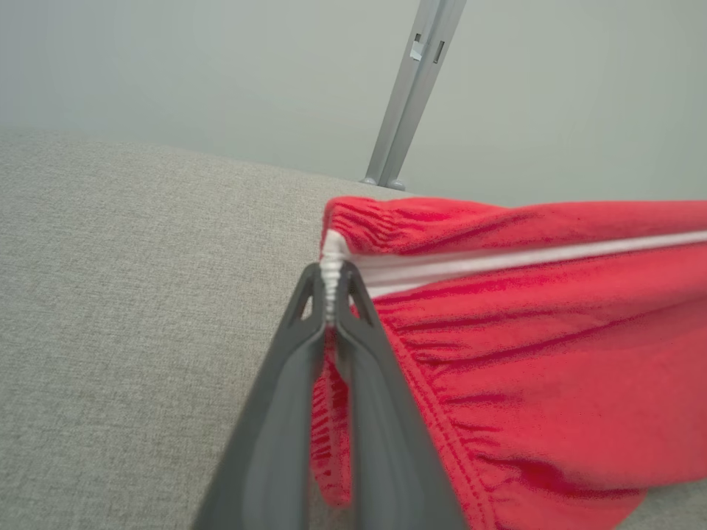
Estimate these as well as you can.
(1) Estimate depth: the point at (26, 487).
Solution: 116 millimeters from the camera.
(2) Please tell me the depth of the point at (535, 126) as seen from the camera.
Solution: About 712 millimeters.
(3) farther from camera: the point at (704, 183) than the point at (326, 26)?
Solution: Yes
